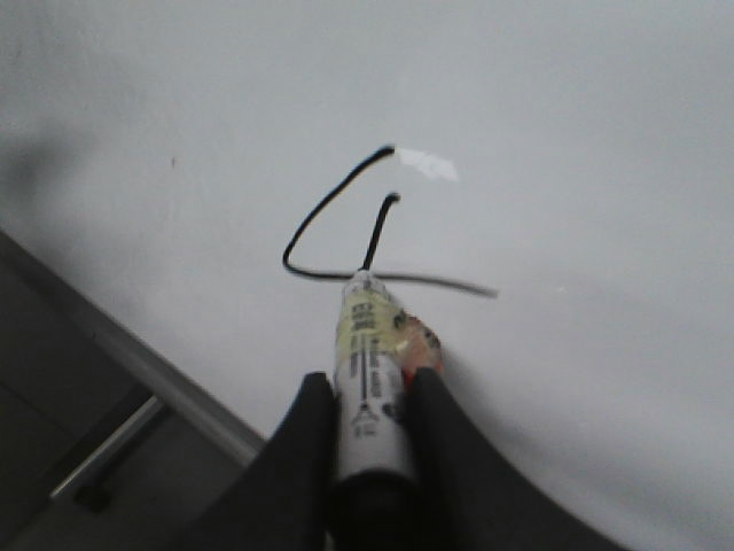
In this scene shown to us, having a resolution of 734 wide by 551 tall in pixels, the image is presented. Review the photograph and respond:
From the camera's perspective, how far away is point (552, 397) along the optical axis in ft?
0.554

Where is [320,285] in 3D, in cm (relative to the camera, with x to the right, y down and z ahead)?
(-2.0, 0.9, 22.3)

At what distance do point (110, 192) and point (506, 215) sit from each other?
238 mm

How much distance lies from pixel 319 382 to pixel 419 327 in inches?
1.50

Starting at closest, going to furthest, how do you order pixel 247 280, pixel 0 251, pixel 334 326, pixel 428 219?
1. pixel 428 219
2. pixel 334 326
3. pixel 247 280
4. pixel 0 251

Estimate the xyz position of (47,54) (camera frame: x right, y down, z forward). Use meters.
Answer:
(-0.205, -0.132, 0.359)

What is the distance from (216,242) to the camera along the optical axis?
10.30 inches

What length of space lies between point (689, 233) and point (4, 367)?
45.35 inches

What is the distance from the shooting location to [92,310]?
0.334 meters

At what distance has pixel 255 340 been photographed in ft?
0.819

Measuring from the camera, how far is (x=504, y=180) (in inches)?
6.81

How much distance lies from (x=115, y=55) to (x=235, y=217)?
0.434 feet

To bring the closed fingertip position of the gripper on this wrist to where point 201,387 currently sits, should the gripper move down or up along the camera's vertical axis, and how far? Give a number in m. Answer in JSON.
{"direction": "down", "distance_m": 0.029}

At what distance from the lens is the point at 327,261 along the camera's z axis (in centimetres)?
22.0

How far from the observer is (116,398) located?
1.256 m

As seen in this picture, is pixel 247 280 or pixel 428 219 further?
pixel 247 280

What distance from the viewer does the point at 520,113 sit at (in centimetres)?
16.8

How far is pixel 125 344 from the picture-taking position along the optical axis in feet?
1.021

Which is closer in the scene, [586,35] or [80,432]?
[586,35]

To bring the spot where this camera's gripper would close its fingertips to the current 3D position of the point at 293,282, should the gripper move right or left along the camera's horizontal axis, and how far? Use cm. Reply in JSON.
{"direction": "left", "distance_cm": 3.3}

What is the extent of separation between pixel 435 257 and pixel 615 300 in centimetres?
5.8

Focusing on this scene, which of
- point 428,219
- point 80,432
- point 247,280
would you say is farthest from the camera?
point 80,432

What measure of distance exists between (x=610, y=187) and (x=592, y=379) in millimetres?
54

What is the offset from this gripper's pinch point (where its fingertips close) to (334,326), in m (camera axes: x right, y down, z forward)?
(-0.015, -0.007, 0.103)

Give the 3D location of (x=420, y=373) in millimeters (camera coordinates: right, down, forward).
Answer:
(10, 22, 114)

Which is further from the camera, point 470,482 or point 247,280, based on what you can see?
point 247,280

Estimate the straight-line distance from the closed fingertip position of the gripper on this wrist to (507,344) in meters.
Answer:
0.073
